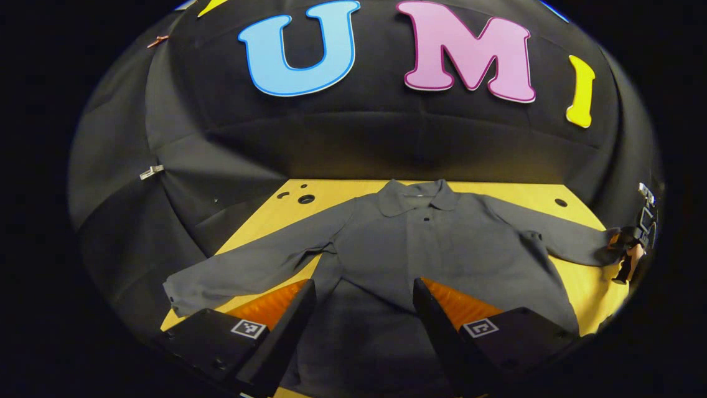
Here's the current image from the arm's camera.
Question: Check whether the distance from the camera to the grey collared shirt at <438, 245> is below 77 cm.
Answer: Yes

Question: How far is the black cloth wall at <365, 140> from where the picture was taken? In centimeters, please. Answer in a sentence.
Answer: Along the camera's viewing axis, the black cloth wall at <365, 140> is 52.2 cm out.

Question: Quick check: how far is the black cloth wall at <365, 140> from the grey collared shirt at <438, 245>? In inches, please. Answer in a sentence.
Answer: The real-world distance between the black cloth wall at <365, 140> and the grey collared shirt at <438, 245> is approximately 14.1 in.

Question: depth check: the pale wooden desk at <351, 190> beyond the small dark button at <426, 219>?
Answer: Yes

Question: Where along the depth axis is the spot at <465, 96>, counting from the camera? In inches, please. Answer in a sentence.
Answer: From where the picture was taken, the spot at <465, 96> is about 14.4 in away.

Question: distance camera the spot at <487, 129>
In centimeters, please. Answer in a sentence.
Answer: The spot at <487, 129> is at a depth of 41.6 cm.

